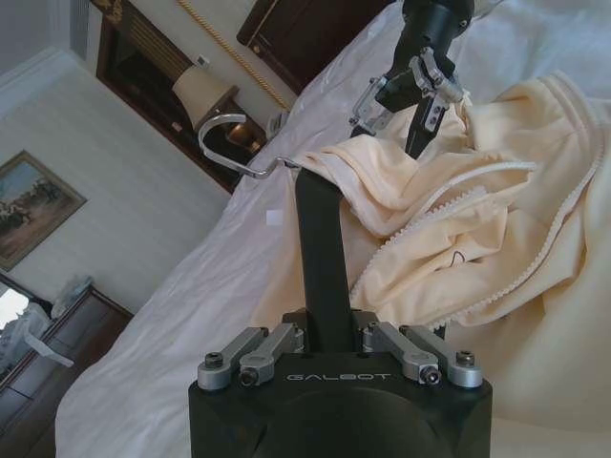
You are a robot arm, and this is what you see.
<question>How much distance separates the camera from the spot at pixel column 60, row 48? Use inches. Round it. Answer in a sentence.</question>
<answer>Looking through the camera, the spot at pixel column 60, row 48 is about 133 in away.</answer>
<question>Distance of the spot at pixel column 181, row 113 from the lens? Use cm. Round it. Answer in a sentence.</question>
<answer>From where the picture was taken, the spot at pixel column 181, row 113 is about 367 cm away.</answer>
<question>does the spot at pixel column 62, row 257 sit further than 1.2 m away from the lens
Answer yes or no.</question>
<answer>yes</answer>
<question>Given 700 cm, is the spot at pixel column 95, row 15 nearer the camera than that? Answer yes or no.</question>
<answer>yes</answer>
